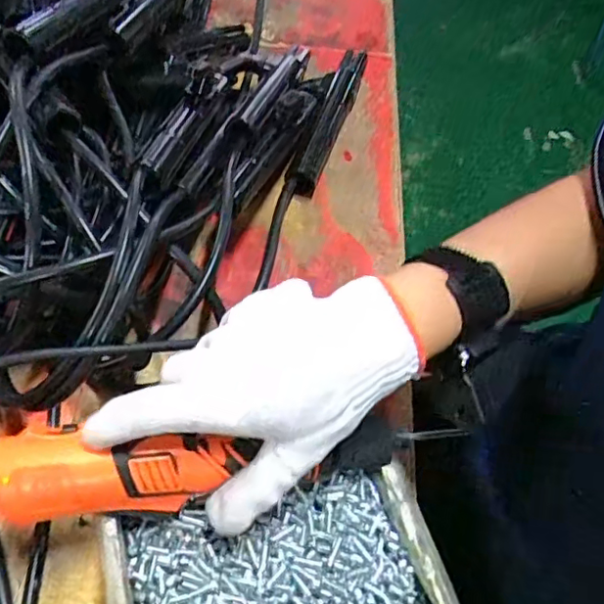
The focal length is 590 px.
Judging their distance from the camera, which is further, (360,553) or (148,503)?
(360,553)

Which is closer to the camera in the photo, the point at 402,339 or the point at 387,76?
the point at 402,339

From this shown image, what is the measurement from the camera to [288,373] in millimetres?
317

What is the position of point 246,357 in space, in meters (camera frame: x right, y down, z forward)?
(-0.031, 0.030, 0.323)

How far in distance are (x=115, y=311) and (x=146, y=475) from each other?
4.40 inches

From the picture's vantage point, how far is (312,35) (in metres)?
0.670

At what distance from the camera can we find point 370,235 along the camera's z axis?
54.1cm

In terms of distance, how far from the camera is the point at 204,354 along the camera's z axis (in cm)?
32.5

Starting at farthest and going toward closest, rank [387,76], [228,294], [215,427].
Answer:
[387,76]
[228,294]
[215,427]

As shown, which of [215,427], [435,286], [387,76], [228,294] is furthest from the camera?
[387,76]

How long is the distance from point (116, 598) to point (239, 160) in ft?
1.088

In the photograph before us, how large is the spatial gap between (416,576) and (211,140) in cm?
34.8

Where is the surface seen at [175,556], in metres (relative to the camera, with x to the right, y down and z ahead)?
(-0.073, 0.145, 0.341)

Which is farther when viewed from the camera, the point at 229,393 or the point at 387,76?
the point at 387,76

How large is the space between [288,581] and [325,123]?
405mm

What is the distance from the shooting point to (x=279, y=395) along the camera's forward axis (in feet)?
1.012

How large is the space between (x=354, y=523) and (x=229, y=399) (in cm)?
12.5

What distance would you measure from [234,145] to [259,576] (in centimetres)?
32.4

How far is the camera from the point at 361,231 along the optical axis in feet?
1.776

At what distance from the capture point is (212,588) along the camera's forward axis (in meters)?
0.336

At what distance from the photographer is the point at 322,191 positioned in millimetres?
558

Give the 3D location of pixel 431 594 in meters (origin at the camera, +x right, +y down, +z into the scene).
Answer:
(0.073, 0.166, 0.350)

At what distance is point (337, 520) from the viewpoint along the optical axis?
0.368 metres
